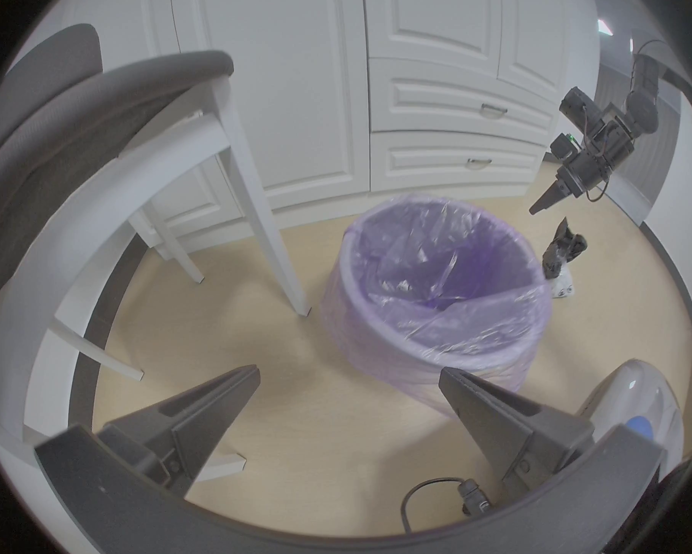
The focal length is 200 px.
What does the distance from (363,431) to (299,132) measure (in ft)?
2.11

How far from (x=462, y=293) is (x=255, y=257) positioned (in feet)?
1.77

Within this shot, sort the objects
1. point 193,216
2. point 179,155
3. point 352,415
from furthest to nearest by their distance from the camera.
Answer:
point 193,216 > point 352,415 > point 179,155

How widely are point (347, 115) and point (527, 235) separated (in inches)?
27.56

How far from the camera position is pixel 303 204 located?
57.4cm

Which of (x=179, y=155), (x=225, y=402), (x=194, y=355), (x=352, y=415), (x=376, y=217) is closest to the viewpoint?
(x=225, y=402)

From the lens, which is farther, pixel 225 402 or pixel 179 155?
pixel 179 155

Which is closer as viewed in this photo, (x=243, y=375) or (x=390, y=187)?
(x=243, y=375)

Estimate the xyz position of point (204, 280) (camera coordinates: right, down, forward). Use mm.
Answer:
(-432, 11, 522)

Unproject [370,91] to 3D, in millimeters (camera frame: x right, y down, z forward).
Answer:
(58, -434, 352)

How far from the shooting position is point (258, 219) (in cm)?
22.8

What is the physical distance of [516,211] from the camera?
622 millimetres

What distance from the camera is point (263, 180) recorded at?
18.95 inches

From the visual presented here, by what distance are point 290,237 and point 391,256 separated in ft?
1.36

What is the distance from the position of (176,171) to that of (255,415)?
0.39 m

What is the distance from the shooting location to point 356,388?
329mm

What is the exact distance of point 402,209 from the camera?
0.25m

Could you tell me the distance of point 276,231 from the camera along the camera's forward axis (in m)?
0.26

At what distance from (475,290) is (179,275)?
0.81m

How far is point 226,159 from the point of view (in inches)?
6.64

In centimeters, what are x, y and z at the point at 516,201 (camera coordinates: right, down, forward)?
(76.3, -33.3, 67.0)

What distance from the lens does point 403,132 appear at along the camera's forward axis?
1.461 ft

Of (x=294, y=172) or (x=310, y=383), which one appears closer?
(x=310, y=383)
